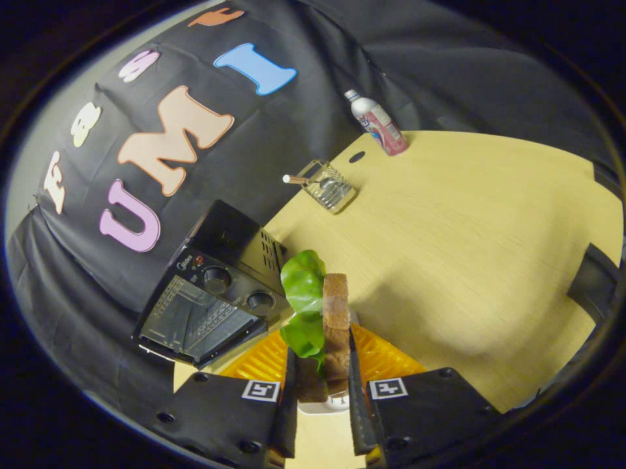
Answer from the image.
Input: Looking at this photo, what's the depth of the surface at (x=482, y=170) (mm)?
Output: Its depth is about 209 millimetres.
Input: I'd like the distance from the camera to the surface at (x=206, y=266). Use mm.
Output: Close to 225 millimetres.
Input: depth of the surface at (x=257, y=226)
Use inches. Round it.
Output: The depth is 16 inches.
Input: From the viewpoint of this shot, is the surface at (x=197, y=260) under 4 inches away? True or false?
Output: False
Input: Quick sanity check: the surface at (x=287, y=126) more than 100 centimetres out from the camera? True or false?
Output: False
